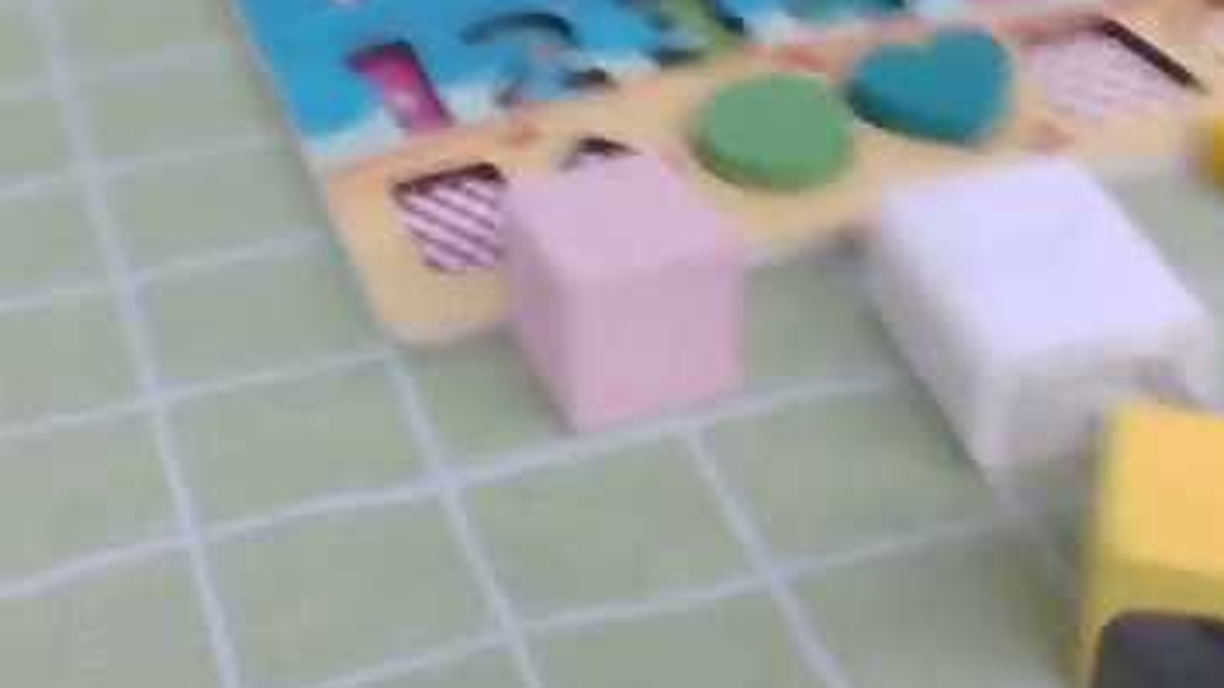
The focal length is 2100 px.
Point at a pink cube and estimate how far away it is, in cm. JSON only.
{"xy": [627, 271], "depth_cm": 38.4}
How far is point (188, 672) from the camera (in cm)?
35.8
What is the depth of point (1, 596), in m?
0.374
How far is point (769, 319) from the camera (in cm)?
42.4
